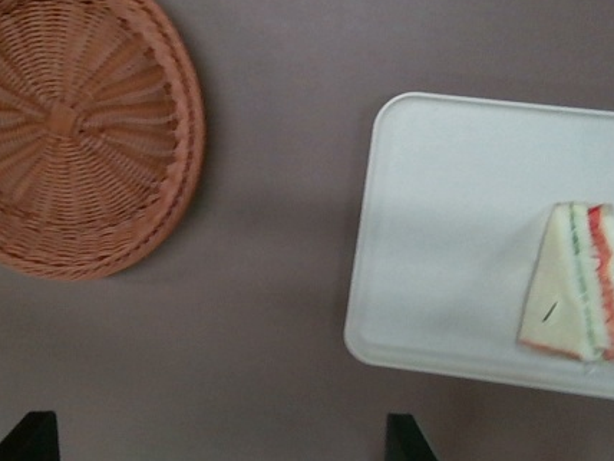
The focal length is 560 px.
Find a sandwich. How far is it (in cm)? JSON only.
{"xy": [580, 285], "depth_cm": 50.9}
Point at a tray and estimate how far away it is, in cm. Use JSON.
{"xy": [451, 236], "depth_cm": 52.2}
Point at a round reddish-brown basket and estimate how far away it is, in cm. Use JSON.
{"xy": [50, 111], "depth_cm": 53.2}
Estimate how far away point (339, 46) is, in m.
0.493
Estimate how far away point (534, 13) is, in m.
0.464
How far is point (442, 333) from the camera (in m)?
0.549
